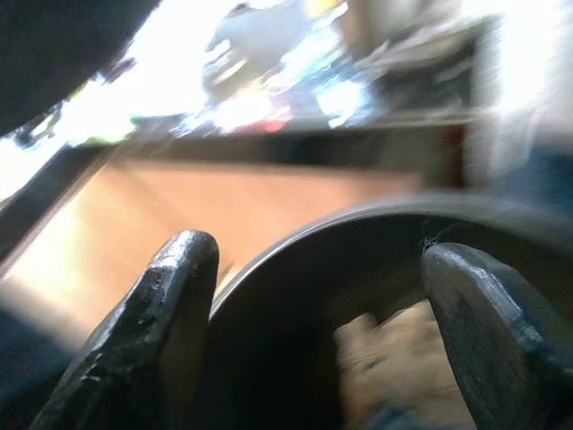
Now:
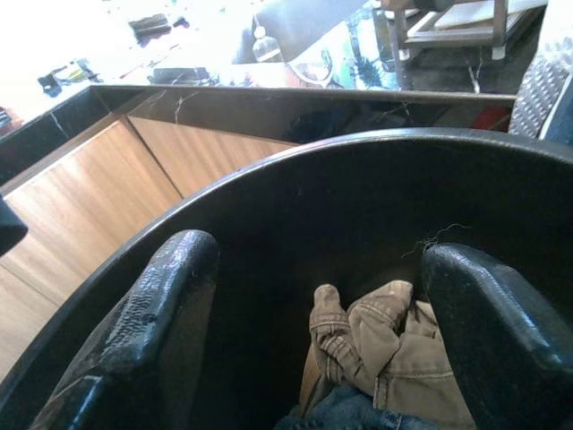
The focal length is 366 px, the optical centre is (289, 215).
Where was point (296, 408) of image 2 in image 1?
out of view
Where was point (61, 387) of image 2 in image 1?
on the gripper
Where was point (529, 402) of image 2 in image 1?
on the gripper
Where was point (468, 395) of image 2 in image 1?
on the gripper
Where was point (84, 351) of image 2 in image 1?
on the gripper
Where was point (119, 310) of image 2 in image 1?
on the gripper
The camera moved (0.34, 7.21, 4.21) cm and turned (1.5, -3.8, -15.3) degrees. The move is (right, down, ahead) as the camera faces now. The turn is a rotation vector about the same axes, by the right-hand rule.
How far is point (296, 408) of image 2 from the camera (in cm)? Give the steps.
Match in image 1: out of view, so can't triangulate
Estimated depth ≈ 31.4 cm
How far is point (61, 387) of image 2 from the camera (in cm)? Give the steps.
Match in image 1: it moves with the camera, so can't triangulate
Estimated depth ≈ 5.6 cm
